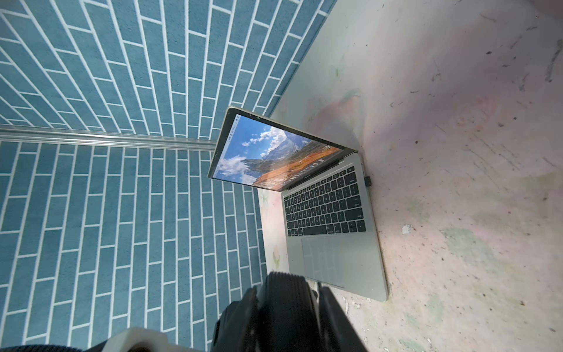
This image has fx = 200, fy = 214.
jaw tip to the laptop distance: 11 inches
